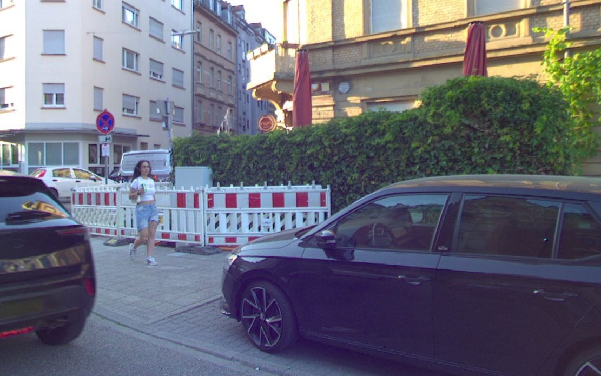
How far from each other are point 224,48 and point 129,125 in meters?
20.8

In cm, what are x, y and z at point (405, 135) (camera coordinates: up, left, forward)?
(78, -155, 854)

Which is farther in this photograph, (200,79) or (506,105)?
(200,79)

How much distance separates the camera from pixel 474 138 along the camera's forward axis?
26.6 ft

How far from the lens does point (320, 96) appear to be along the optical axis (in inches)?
674

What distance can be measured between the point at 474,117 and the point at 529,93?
724 millimetres

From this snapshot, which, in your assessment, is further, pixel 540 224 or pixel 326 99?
pixel 326 99

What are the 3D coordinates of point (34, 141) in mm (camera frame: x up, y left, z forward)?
(2312, 13857, 26377)

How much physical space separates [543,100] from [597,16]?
24.0 ft

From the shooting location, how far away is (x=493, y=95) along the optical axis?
784 centimetres

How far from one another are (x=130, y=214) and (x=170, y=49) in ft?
106

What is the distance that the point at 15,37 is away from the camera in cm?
2646

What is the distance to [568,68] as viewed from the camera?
13750 mm

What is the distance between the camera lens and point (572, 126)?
761cm

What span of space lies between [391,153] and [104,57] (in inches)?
978

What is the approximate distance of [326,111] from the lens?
17.1 meters

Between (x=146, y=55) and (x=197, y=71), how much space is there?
944 cm

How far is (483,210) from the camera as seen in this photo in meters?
3.81

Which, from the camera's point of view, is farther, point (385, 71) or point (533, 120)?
point (385, 71)

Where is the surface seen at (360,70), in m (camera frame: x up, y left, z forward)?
(3.38, -1.72, 16.28)

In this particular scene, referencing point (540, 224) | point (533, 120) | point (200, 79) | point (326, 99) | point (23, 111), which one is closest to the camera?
point (540, 224)

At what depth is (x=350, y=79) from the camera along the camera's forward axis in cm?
1670

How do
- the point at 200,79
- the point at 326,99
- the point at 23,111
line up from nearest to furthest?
the point at 326,99 → the point at 23,111 → the point at 200,79
